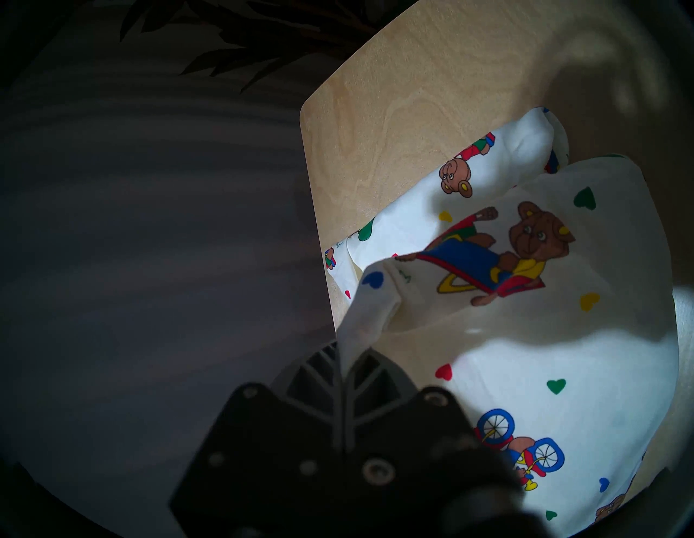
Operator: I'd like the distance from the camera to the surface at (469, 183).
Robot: 14.9 centimetres
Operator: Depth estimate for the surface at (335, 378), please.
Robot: 8.9 centimetres
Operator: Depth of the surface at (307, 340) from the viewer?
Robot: 87.5 centimetres
